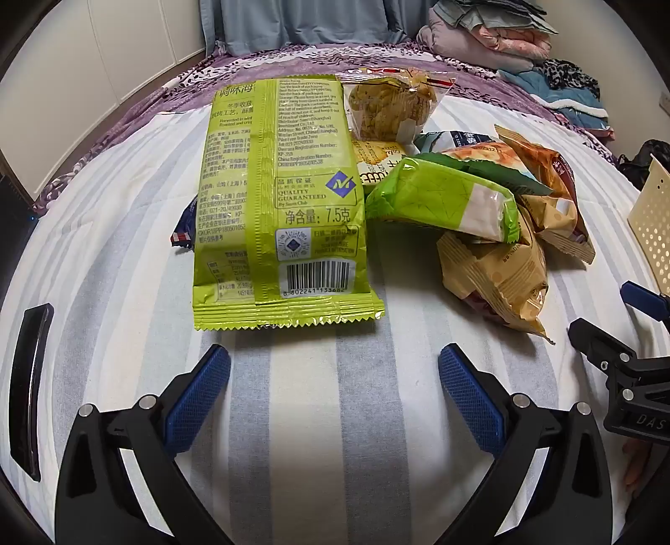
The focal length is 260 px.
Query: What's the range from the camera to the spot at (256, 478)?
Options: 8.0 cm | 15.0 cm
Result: 8.0 cm
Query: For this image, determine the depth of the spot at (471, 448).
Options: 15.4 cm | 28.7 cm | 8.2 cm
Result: 8.2 cm
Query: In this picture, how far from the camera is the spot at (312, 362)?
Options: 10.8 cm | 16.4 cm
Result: 10.8 cm
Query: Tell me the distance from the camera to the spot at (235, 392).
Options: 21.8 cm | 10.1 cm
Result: 10.1 cm
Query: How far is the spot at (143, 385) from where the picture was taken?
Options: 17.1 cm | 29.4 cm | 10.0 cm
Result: 10.0 cm
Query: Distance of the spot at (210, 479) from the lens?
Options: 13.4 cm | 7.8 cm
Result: 7.8 cm
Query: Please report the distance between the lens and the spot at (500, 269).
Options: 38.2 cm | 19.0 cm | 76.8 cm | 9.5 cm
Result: 9.5 cm
